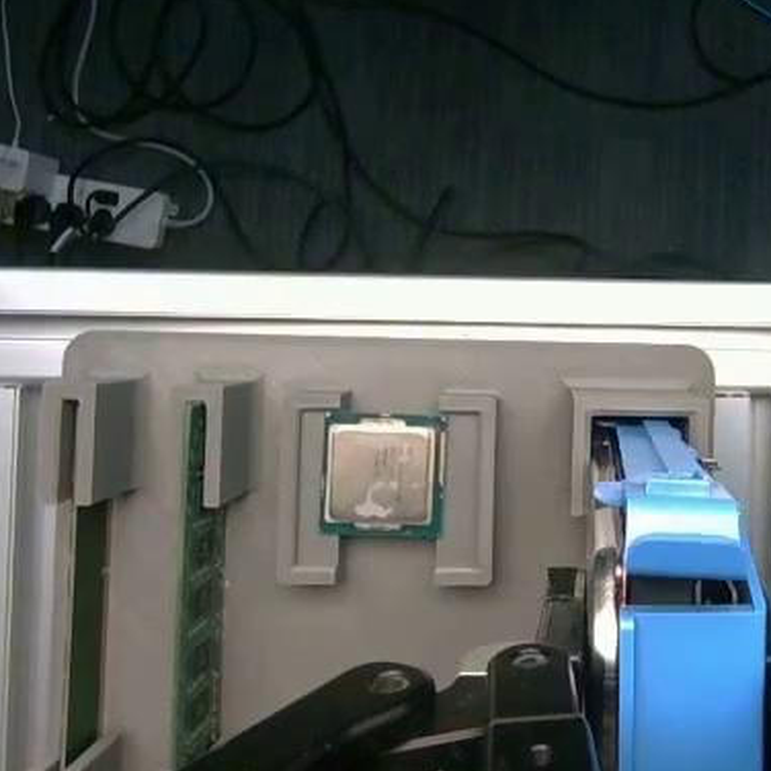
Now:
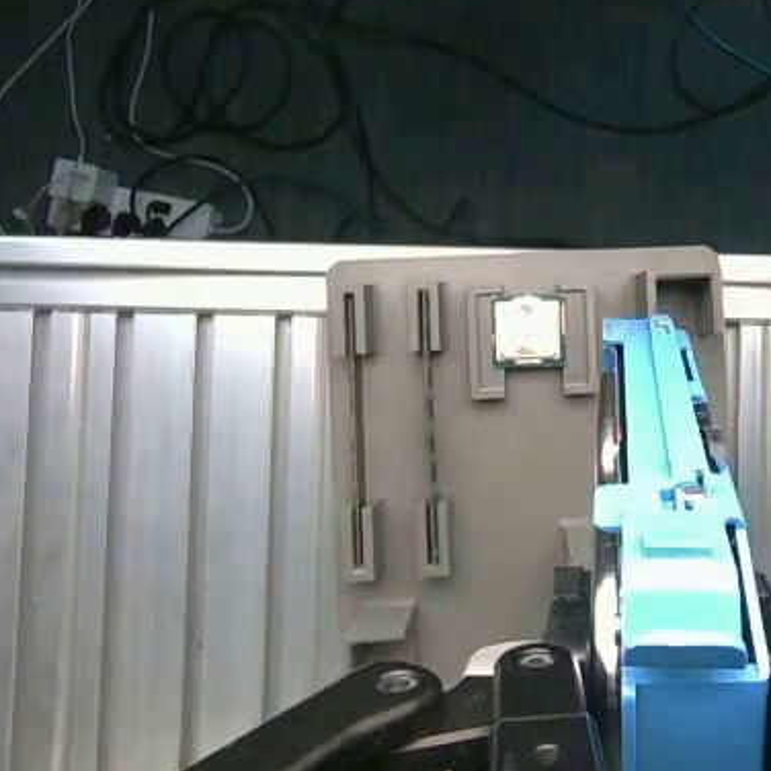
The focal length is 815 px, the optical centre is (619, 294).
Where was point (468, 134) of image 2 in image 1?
[457, 110]
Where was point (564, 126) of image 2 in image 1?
[568, 100]
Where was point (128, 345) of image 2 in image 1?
out of view
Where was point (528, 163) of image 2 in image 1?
[525, 143]
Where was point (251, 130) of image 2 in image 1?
[209, 107]
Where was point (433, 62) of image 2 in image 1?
[417, 28]
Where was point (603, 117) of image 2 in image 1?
[613, 90]
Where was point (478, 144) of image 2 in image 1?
[468, 122]
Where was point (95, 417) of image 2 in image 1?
out of view
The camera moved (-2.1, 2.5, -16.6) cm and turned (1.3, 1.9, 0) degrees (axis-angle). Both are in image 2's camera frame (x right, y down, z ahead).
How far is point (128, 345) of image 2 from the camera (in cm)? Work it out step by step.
Same point in image 1: out of view, so can't triangulate
Estimated depth ≈ 41.4 cm
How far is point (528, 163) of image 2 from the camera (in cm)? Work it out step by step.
Same point in image 1: (525, 143)
Lens distortion: small
Without the rotation = (525, 143) rotated by (-1.3, -1.9, 0) degrees = (498, 161)
Shift in x = 498 - 528 = -30 px
Pixels from centre = 498 - 619 = -121 px
Depth = (focal length * move right - pixels from centre * move ahead) / shift = (815 * (-2.1) - (-121) * (-16.6)) / (-30) = (-1711.5 - 2008.6) / (-30) = -3720.1 / (-30) = 124.0 cm
